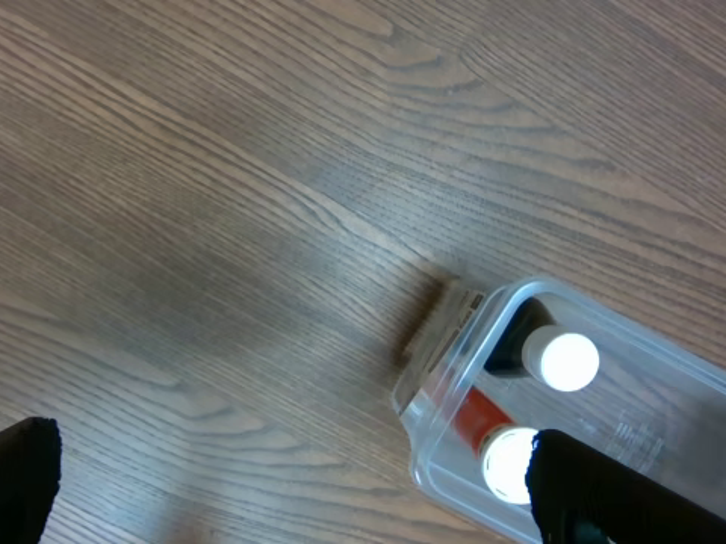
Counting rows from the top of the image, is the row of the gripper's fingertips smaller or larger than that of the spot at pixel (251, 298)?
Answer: larger
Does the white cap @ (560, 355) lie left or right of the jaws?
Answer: right
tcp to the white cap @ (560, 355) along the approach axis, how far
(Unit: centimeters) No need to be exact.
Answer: around 13 cm
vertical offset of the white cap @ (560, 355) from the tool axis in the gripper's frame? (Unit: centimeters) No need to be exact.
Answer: down 7 cm
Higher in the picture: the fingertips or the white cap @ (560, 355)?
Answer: the white cap @ (560, 355)
